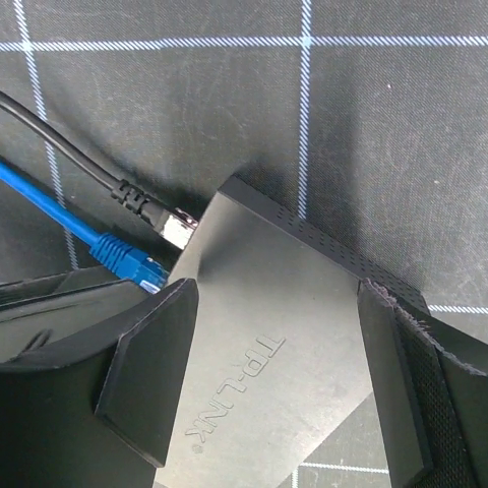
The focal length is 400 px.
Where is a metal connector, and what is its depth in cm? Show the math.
Position in the image: (177, 226)
Edge pixels: (168, 241), (184, 212)
Apparent size = √((184 - 168)² + (241 - 212)²) = 33 px
True size ≈ 1.3 cm
Distance = focal length × true size / apparent size = 400 × 1.3 / 33 = 15.8 cm
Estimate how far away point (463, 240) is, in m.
0.17
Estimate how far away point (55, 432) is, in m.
0.06
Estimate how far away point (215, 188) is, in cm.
16.8
